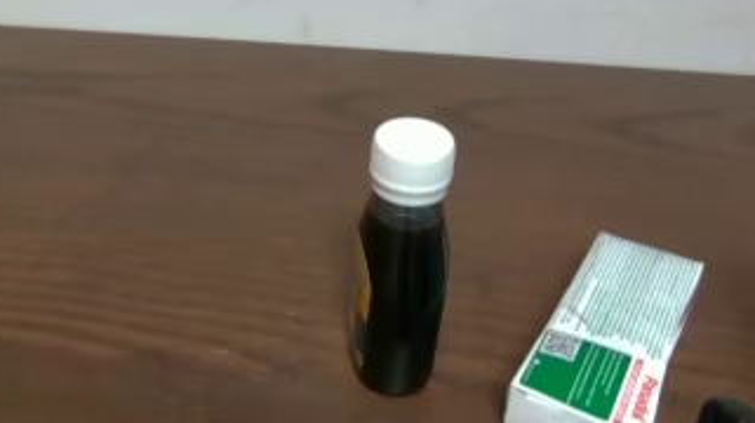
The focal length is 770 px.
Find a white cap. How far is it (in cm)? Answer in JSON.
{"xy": [410, 144], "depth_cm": 26.6}
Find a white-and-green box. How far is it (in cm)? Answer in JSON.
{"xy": [589, 384], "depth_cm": 28.7}
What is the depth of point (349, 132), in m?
0.500
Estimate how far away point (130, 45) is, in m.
0.609
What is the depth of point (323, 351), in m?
0.335
